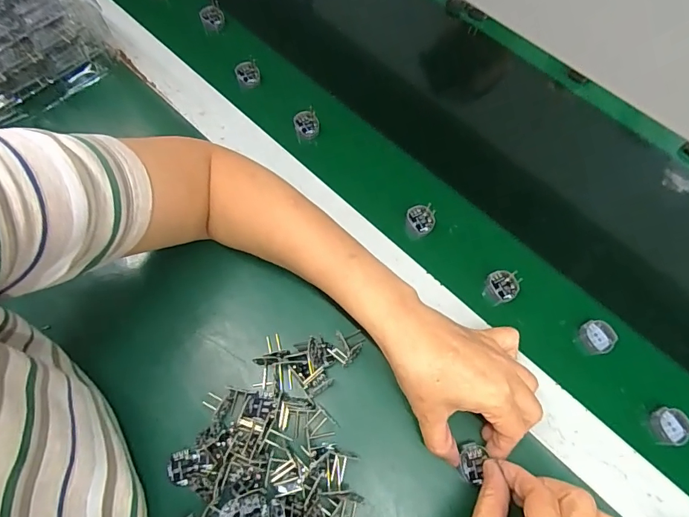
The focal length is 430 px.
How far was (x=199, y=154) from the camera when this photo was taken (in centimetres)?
36.5

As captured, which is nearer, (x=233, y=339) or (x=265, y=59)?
(x=233, y=339)

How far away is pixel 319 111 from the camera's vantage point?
1.552 feet

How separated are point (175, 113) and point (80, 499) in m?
0.37

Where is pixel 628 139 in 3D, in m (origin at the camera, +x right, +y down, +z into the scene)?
(0.580, -0.242, 0.862)

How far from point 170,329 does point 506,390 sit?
0.28 meters

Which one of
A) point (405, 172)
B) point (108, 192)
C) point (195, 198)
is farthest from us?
point (405, 172)

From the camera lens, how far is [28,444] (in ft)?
0.79

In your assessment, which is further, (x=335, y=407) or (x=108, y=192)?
(x=335, y=407)

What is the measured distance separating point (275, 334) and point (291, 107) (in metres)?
0.25

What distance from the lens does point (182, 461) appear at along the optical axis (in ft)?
1.12

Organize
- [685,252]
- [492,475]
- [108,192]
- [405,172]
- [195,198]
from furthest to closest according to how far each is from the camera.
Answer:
[685,252]
[405,172]
[195,198]
[492,475]
[108,192]

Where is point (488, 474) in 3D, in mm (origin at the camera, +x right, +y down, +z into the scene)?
(105, 156, 317)

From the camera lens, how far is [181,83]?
0.48 metres

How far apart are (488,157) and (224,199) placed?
0.85m

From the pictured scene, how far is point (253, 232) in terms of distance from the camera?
1.153 ft

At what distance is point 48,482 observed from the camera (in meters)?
0.25

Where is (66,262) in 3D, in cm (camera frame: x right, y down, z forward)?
(-17.2, 0.2, 27.2)

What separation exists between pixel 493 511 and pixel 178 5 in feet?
2.13

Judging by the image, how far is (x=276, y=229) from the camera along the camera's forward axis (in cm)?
33.2

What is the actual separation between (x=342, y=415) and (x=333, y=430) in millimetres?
14

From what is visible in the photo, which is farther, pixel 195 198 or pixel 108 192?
pixel 195 198

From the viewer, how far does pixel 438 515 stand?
33.4 cm
